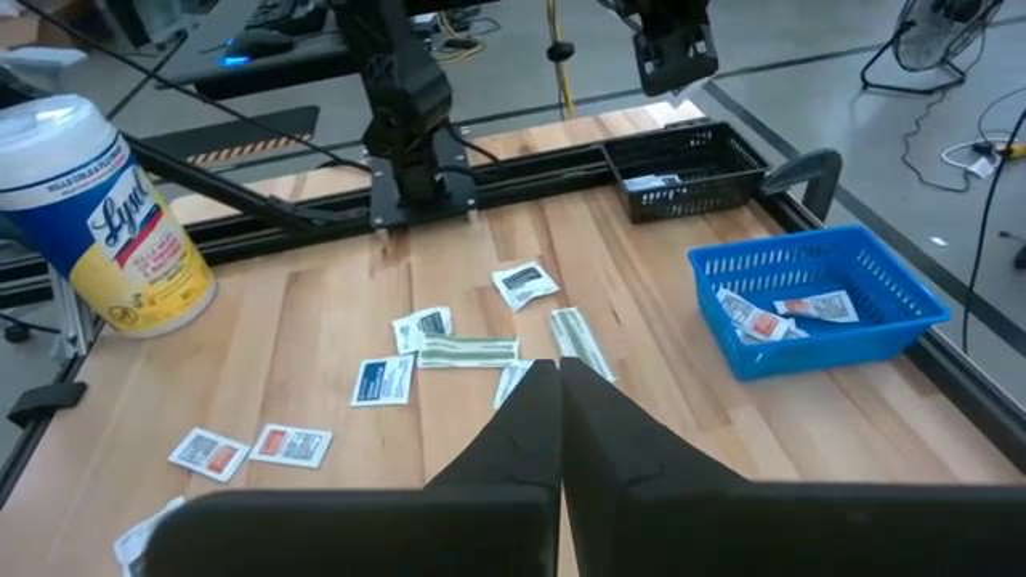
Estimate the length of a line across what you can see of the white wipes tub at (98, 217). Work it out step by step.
True span ≈ 11.1 cm
Edges: (48, 264), (143, 170)
Span in pixels = √((143 − 48)² + (264 − 170)²) = 134 px
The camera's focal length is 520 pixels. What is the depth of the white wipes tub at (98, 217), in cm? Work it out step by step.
Distance = focal length × true span / span in pixels = 520 × 11.1 / 134 = 43.1 cm
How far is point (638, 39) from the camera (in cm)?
39.1
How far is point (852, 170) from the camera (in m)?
2.004
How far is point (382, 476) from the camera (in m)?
0.384
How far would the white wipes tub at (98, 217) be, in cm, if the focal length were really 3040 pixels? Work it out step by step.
Distance = focal length × true span / span in pixels = 3040 × 11.1 / 134 = 251.8 cm
